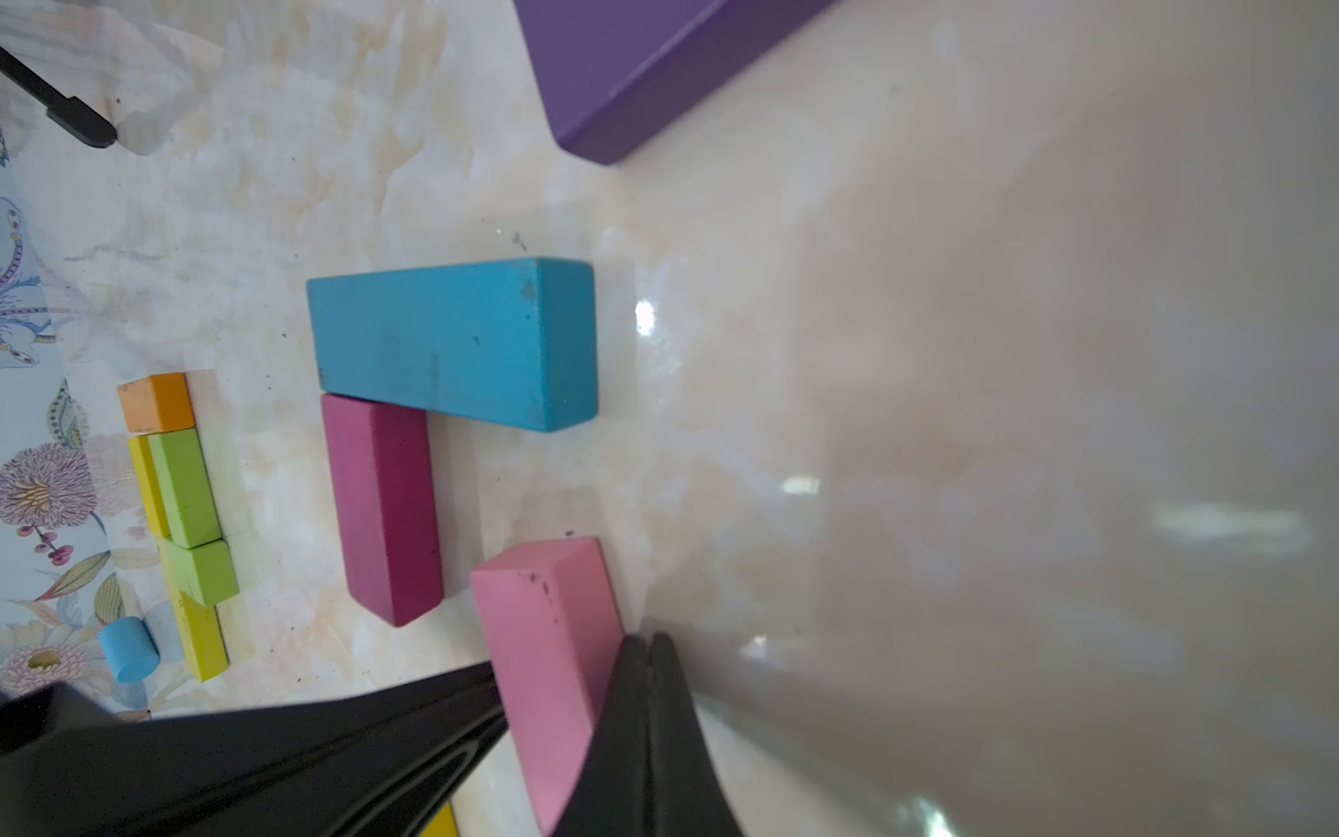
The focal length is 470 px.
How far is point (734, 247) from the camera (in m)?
0.075
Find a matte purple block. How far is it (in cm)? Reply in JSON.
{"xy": [630, 62], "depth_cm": 6.5}
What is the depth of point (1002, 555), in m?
0.062
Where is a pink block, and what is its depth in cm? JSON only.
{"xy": [374, 434], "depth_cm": 11.9}
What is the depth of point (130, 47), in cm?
22.0
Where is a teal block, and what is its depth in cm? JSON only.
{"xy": [471, 341], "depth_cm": 9.1}
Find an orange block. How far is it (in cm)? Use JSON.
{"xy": [155, 399], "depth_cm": 24.5}
